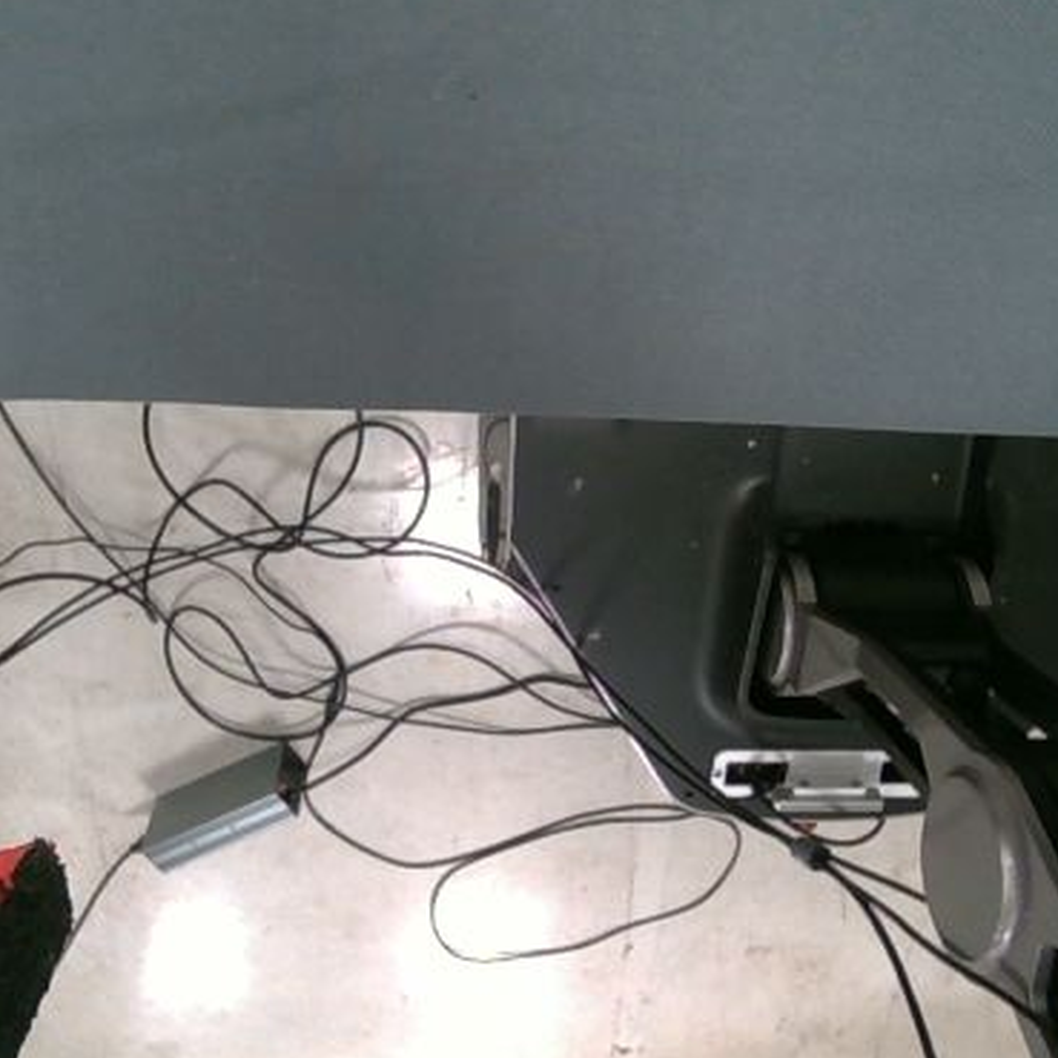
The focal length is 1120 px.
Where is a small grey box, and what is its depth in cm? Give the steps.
Location: (245, 798)
Edges: (143, 839), (301, 771)
Size in pixels = sqrt((301 - 143)**2 + (839 - 771)**2) = 172 px
Actual size ~ 21.7 cm
Distance from the camera = focal length * actual size / size in pixels = 1120 * 21.7 / 172 = 141.3 cm
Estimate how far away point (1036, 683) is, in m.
0.778
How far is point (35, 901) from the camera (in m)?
0.089
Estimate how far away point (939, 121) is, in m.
0.216
